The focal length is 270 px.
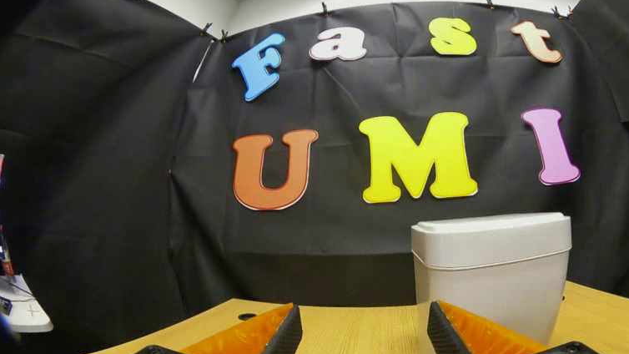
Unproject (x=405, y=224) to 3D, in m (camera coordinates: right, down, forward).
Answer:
(0.238, 0.142, 0.667)

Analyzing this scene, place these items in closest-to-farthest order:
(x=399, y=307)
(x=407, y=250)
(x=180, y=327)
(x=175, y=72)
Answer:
(x=180, y=327) < (x=399, y=307) < (x=407, y=250) < (x=175, y=72)

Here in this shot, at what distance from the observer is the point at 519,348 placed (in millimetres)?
53

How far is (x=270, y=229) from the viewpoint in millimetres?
720

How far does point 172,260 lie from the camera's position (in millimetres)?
770

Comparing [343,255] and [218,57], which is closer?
[343,255]

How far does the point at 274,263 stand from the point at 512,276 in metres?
0.619

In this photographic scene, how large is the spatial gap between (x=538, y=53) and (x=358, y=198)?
0.874 metres

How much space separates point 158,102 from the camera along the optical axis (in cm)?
78.6

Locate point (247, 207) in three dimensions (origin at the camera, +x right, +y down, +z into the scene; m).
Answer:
(-0.195, 0.095, 0.746)

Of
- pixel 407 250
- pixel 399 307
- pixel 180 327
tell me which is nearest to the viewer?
pixel 180 327

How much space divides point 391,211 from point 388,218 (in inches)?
0.87

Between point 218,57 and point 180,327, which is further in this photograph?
point 218,57

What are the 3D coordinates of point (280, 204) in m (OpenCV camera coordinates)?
(-0.096, 0.084, 0.736)

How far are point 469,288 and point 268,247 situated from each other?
0.589 m

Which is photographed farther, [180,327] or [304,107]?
[304,107]

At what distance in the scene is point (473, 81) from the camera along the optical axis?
684mm

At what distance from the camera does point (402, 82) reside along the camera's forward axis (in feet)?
2.373

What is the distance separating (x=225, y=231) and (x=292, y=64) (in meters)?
0.607

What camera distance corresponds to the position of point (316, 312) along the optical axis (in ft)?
1.779

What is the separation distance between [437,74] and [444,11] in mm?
339

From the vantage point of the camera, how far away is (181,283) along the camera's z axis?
0.764m

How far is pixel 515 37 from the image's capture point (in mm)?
635
